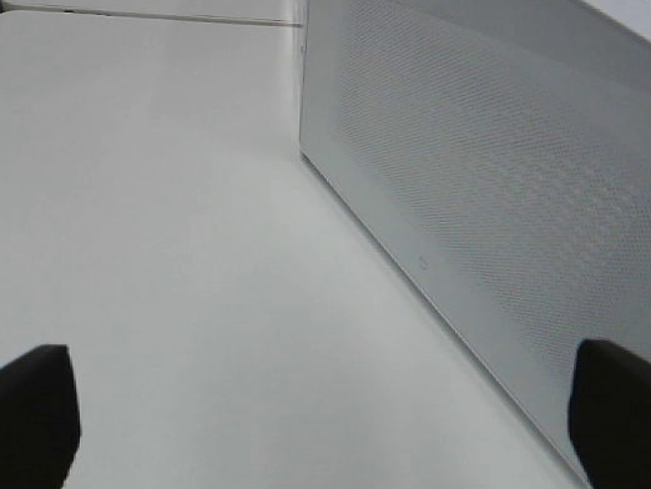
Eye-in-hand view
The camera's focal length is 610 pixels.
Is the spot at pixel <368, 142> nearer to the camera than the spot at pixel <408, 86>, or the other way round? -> The spot at pixel <408, 86>.
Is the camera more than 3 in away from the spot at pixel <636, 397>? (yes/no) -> Yes.
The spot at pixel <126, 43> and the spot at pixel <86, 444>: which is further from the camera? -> The spot at pixel <126, 43>.
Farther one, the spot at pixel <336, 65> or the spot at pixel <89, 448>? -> The spot at pixel <336, 65>.
